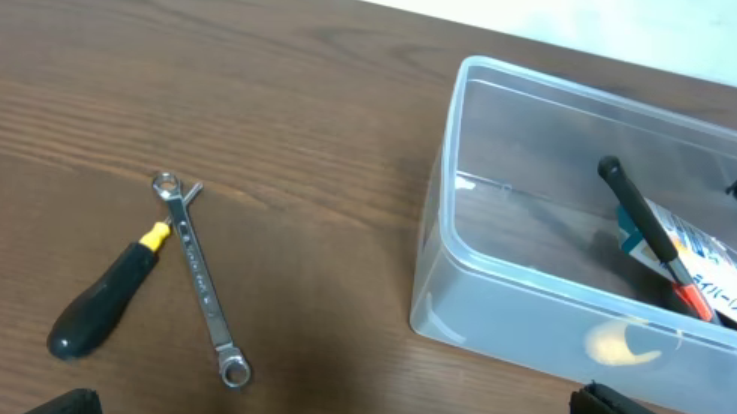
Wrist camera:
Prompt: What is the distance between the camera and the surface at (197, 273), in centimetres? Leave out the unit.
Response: 29.6

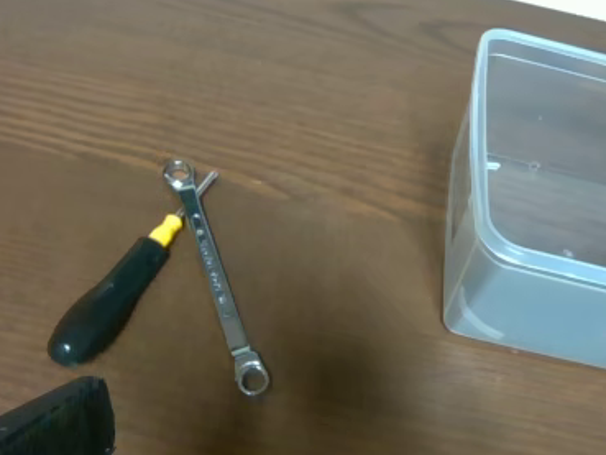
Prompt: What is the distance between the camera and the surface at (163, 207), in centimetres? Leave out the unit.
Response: 35.6

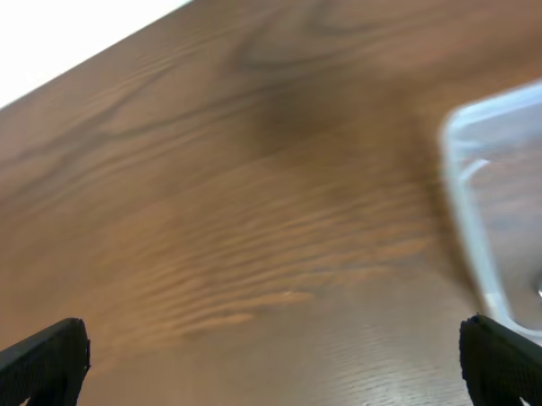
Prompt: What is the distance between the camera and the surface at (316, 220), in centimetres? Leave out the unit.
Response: 34.7

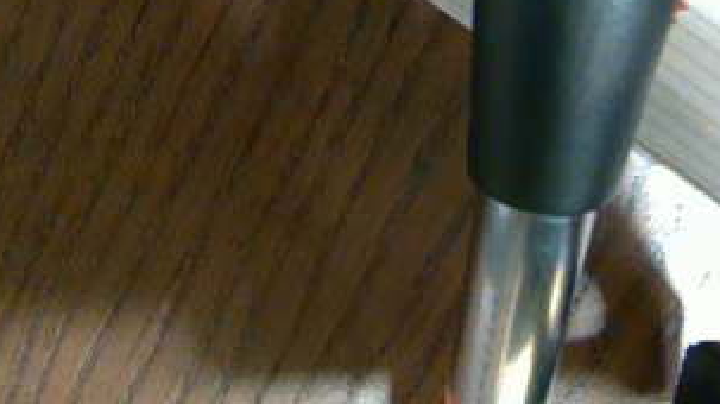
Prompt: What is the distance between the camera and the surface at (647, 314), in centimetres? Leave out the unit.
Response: 10.2

